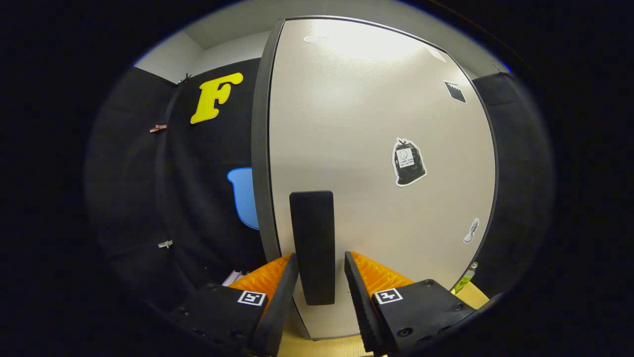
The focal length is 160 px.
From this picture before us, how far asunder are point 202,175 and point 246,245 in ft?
1.343

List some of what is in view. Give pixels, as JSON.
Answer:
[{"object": "small greenish bottle", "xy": [464, 281]}, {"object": "dark upright handle", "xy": [312, 243]}, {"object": "shoe cabinet door", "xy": [376, 148]}]

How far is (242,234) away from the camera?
62.1cm

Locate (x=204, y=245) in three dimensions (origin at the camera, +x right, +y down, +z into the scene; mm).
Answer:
(-559, 333, 582)

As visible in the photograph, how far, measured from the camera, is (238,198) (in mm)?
617

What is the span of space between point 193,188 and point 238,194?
0.797 ft

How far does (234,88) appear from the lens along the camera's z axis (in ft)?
1.884

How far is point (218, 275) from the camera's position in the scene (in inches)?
23.14

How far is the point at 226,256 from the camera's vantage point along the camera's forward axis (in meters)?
0.606

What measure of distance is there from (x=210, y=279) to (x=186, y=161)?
2.314ft

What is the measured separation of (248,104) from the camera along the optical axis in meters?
0.597

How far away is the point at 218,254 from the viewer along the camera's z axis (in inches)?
23.53

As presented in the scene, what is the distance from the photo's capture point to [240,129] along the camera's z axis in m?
0.604

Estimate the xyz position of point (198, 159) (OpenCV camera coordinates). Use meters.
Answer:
(-0.557, -0.131, 0.577)

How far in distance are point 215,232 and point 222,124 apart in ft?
1.843
